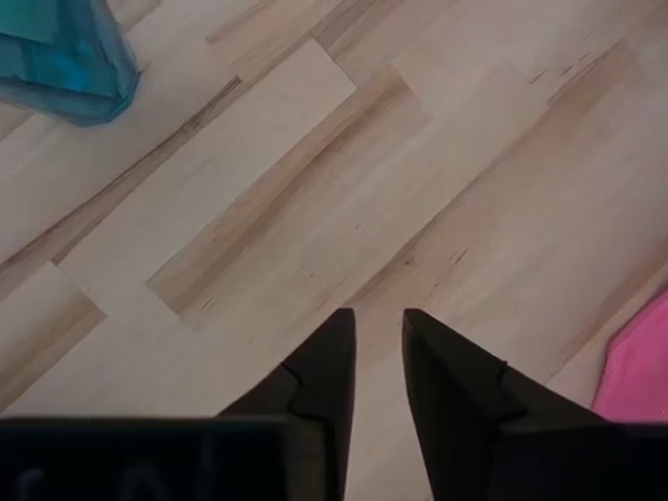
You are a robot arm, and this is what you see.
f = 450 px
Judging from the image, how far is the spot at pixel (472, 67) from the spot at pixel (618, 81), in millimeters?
108 mm

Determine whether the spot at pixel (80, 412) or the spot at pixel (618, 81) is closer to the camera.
the spot at pixel (80, 412)

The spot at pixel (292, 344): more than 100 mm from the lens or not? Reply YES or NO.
YES

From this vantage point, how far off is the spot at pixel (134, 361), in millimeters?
269 mm

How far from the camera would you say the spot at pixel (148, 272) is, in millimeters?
268 mm

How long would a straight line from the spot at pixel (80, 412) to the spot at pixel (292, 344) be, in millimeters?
131 mm

